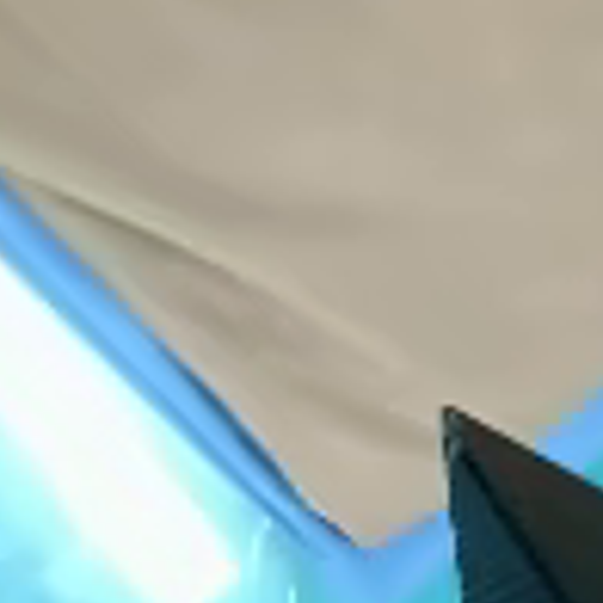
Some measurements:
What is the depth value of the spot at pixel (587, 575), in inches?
5.3
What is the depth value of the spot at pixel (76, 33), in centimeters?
36.9
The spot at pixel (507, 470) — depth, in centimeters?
15.8
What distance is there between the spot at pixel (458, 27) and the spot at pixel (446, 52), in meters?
0.007
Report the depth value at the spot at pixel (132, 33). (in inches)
14.6
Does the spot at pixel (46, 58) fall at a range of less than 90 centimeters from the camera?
yep
